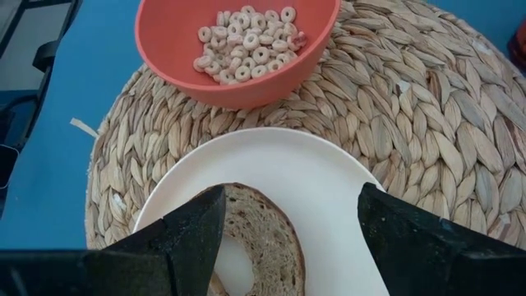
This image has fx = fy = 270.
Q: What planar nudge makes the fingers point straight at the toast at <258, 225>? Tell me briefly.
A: 1 inch left and 2 inches down, roughly.
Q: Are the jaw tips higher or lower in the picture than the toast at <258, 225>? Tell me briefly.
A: The jaw tips are higher in the picture.
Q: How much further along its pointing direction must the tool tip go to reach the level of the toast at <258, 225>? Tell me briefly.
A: Something like 2 inches.
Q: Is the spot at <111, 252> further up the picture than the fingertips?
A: No.
